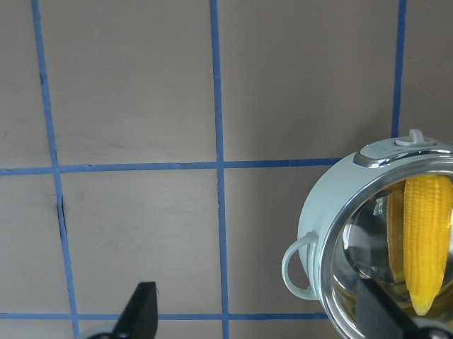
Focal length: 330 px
In this wrist-cam shot, should you move up or down to point straight at the corn at x=428, y=192?
up
gripper pushed 6 inches where it points... still short of the corn at x=428, y=192? Reply YES or NO.
YES
Which way, and how far, should the hand shift sideways to be centered on the corn at x=428, y=192 in inches? Round it.
8 right
